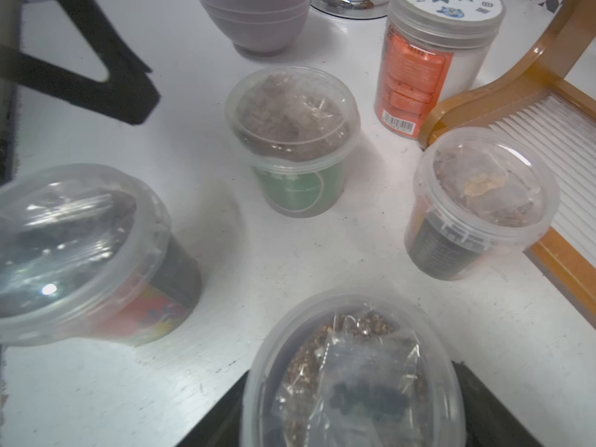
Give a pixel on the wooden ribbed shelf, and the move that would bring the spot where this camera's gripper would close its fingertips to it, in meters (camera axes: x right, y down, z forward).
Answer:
(478,97), offset (0.136, -0.155, 0.105)

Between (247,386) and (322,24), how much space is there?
0.40 metres

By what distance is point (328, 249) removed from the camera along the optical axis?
0.17 m

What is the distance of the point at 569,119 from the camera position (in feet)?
0.75

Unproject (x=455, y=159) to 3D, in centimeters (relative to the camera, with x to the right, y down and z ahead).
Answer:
(8.8, -3.3, 13.0)

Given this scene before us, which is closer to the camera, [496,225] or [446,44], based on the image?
[496,225]

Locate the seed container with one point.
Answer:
(350, 367)

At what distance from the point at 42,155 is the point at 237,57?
195mm

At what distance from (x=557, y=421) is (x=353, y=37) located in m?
0.40

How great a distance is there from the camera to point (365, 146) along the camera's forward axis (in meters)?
0.22

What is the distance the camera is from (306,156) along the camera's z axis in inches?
5.53

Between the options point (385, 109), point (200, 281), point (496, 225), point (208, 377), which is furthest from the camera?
point (385, 109)

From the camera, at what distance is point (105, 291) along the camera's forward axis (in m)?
0.10

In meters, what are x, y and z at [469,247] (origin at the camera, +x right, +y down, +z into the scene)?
(0.084, 0.011, 0.111)

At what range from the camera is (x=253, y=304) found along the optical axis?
0.512 ft

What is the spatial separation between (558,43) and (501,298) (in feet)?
0.71

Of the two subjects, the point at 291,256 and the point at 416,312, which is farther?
the point at 291,256

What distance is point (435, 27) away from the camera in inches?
6.32

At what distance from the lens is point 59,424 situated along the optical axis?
0.14 metres
